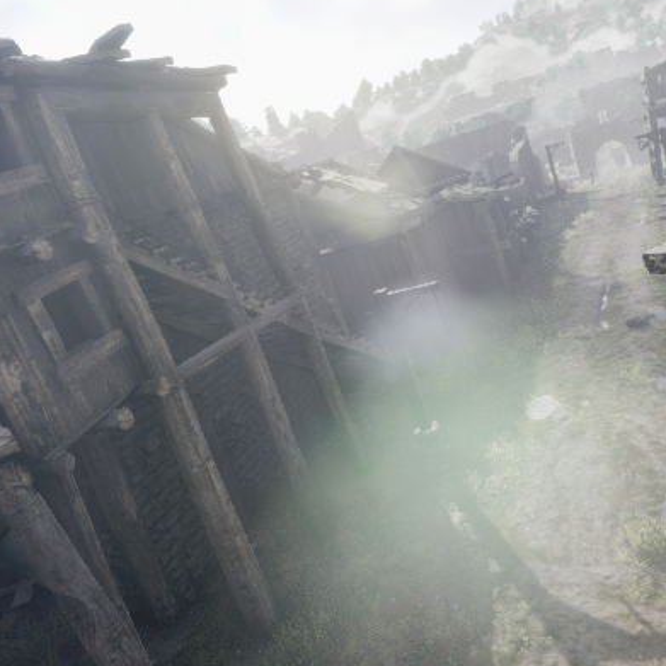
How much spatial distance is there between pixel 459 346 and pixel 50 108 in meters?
16.0

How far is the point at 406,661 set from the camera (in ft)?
30.2

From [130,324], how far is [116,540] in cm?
460

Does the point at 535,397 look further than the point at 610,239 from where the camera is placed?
No

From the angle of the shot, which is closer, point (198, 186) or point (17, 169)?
point (17, 169)

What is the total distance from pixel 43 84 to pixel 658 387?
48.3 feet

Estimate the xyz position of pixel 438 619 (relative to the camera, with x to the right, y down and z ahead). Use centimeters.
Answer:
(180, 463, 958)

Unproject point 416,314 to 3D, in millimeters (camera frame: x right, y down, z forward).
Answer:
(3352, -823, 21389)

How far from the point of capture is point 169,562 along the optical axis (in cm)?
1217

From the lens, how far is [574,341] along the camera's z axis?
17.7 metres

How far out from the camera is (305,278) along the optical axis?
721 inches

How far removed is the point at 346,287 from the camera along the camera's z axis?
2248cm

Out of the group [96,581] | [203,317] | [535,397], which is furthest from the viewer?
[535,397]

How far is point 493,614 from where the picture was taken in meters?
9.29

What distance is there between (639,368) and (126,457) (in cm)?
1274

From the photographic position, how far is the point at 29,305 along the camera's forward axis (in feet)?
27.3

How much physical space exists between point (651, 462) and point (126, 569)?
1073cm

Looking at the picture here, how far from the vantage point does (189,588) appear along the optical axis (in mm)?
12479

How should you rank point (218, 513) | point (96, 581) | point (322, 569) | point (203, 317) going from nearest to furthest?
1. point (96, 581)
2. point (218, 513)
3. point (322, 569)
4. point (203, 317)

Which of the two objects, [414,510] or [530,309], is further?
[530,309]

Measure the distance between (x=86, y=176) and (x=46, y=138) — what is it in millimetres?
767

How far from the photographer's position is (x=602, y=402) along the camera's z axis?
13792 millimetres

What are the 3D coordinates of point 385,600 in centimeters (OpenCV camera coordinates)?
(103, 476, 1064)
